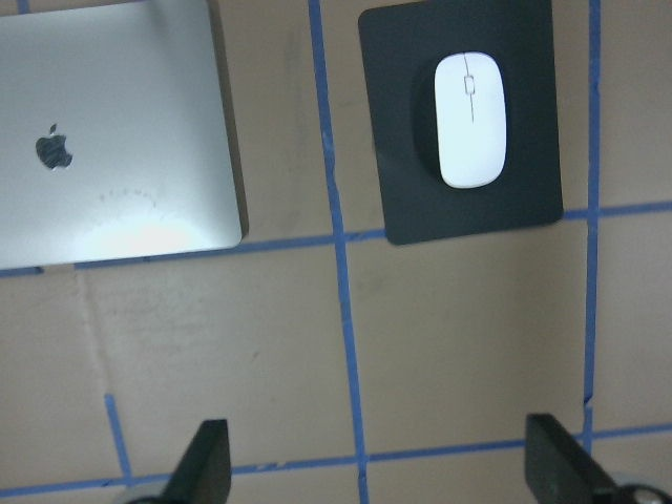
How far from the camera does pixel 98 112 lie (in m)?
0.420

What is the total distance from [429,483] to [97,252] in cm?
41.2

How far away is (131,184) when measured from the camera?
1.426ft

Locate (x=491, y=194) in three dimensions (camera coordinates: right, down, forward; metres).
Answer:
(0.138, -0.050, 0.448)

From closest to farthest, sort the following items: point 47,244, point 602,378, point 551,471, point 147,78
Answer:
1. point 551,471
2. point 147,78
3. point 47,244
4. point 602,378

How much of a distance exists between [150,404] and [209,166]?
25.1 centimetres

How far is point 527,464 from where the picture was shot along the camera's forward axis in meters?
0.146

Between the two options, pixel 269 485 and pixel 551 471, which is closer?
pixel 551 471

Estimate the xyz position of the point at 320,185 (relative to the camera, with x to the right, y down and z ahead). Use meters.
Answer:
(-0.020, -0.058, 0.444)

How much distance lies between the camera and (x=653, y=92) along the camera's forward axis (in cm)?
43.1

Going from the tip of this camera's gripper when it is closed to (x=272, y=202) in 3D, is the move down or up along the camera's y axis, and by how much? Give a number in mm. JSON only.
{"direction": "up", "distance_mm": 103}

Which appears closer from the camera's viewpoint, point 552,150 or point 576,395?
point 552,150

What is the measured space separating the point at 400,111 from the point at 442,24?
0.080 m

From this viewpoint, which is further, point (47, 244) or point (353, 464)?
point (353, 464)

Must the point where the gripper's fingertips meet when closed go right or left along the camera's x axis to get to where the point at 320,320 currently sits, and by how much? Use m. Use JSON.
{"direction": "left", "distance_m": 0.032}

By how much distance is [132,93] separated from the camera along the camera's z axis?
0.417 metres

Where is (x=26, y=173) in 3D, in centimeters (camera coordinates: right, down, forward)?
(-28.1, -6.7, 43.0)

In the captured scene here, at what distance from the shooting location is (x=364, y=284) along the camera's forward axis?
466 millimetres

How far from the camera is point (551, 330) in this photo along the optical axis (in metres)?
0.482

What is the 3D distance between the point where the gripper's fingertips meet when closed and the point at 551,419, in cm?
5.4

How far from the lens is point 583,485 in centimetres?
11.1

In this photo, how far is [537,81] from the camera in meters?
0.426

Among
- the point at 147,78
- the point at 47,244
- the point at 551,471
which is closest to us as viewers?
the point at 551,471

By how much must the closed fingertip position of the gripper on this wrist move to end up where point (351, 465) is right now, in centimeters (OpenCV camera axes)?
(-0.1, 16.9, 35.3)

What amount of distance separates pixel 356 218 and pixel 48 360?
335 mm

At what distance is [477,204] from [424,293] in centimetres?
9.8

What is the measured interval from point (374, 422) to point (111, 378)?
26.9 cm
